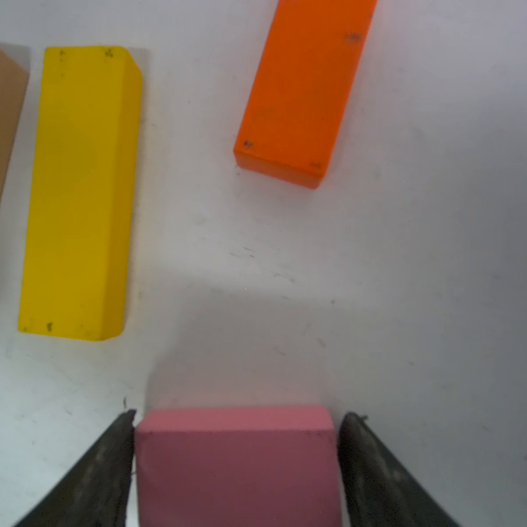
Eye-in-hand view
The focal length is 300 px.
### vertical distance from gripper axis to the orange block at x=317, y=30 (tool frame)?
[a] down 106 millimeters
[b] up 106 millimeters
[b] up 106 millimeters

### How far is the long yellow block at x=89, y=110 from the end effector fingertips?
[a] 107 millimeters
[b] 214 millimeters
[a] 107 millimeters

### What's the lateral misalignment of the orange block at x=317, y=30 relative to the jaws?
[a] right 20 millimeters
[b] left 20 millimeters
[a] right 20 millimeters

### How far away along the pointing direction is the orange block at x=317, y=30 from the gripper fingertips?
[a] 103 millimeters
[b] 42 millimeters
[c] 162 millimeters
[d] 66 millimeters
[b] 42 millimeters

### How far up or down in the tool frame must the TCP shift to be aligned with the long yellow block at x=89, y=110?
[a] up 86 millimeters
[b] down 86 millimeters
[a] up 86 millimeters

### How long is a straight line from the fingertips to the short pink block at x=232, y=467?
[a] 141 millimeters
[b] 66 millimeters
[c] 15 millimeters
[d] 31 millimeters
[c] 15 millimeters

